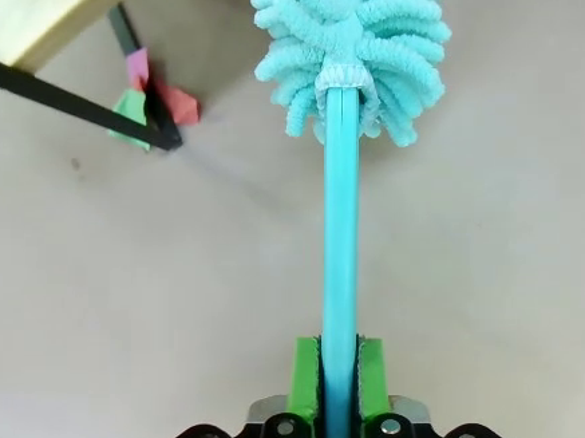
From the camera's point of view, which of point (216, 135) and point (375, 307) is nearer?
point (375, 307)

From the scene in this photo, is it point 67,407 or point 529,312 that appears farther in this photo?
point 67,407

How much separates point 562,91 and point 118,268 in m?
0.31

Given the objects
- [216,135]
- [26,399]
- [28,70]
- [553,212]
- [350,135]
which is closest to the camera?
[350,135]

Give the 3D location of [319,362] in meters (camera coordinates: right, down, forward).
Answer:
(0.007, 0.040, 0.133)

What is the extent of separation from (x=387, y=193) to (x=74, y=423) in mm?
287

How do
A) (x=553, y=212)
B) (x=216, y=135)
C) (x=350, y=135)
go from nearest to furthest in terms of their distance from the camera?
(x=350, y=135) < (x=553, y=212) < (x=216, y=135)

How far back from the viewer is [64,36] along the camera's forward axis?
163 millimetres

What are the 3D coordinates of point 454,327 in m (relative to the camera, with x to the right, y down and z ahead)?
(0.095, 0.064, 0.271)

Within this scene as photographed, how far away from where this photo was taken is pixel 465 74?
0.903 feet

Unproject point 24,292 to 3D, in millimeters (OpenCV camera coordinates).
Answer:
(-211, 56, 340)

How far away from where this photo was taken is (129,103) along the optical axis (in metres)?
0.32

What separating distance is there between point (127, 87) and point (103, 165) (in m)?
0.06

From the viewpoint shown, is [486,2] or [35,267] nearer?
[486,2]

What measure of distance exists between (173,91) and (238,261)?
0.12 metres

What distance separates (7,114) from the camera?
354 mm

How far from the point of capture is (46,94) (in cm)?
18.1

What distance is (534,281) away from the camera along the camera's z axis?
26.2 cm

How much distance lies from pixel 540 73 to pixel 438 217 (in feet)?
0.37

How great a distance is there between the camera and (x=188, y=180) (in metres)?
0.31

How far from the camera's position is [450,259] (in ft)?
0.90

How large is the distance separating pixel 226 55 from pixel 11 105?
0.20 m

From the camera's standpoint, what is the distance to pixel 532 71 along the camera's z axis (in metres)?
0.27
